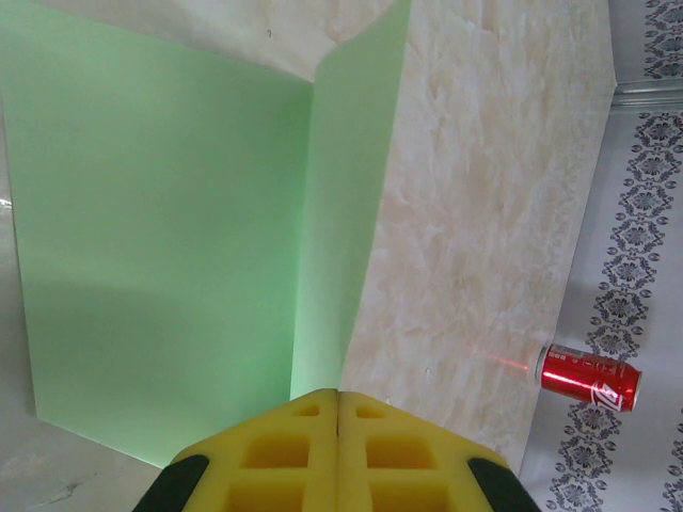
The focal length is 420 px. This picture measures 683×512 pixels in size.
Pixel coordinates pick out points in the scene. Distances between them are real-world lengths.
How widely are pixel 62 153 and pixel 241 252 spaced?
6.2cm

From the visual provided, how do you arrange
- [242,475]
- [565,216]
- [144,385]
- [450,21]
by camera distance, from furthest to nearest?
[565,216], [450,21], [144,385], [242,475]

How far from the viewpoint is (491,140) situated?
309 millimetres

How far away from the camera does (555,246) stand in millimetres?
539

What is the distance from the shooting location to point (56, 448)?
112 mm

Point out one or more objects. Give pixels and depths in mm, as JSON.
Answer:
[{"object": "paper", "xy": [160, 234], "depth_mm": 123}, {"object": "can", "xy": [589, 378], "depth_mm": 540}]

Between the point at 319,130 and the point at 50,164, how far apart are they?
97 mm

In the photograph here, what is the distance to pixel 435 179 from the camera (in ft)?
0.83

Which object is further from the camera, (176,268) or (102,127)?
(176,268)

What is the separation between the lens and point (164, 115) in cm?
11.8

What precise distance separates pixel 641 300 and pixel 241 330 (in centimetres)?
71.1

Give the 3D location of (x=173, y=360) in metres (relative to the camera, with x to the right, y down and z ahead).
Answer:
(-0.052, 0.032, 0.134)

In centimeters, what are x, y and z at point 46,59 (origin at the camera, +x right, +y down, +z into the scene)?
(-6.6, -4.6, 9.5)

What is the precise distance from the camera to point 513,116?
33.6cm

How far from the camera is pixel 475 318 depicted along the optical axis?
35.1 cm

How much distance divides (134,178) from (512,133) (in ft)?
1.03

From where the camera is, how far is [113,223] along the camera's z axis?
0.11m
